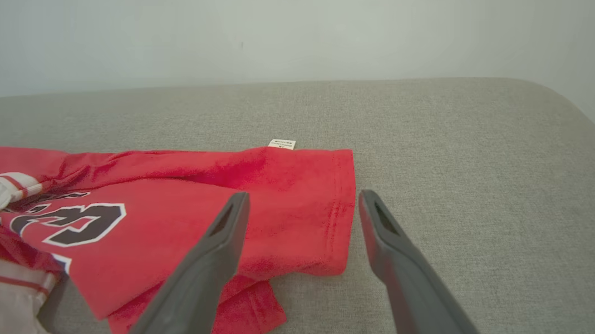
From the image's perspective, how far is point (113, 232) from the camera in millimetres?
164

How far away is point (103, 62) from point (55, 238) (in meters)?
0.547

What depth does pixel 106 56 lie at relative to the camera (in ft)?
1.864

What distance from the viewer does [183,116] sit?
0.349 meters

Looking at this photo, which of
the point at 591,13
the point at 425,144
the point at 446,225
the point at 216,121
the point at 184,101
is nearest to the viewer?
the point at 446,225

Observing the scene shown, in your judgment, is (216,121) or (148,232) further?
(216,121)

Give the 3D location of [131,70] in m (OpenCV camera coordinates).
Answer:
(-0.336, -0.196, 0.583)

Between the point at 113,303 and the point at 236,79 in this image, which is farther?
the point at 236,79

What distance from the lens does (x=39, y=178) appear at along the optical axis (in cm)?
23.3

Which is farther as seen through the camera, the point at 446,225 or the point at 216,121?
the point at 216,121

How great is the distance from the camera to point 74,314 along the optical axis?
190 mm

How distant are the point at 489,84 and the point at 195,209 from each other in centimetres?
41.6

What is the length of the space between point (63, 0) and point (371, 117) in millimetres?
579

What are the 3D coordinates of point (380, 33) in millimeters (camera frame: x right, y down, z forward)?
(148, -237, 492)

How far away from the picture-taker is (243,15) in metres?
0.496

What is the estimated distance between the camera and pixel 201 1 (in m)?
0.488

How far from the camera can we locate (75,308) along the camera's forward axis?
0.633ft

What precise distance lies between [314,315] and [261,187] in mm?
114

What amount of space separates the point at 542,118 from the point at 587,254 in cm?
18.9

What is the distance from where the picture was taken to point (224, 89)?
40.6cm

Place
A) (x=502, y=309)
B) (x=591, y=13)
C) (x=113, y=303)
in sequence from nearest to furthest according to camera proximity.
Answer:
1. (x=113, y=303)
2. (x=502, y=309)
3. (x=591, y=13)

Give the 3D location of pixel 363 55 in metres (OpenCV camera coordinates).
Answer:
(0.125, -0.209, 0.520)

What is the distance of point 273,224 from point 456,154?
0.198 meters
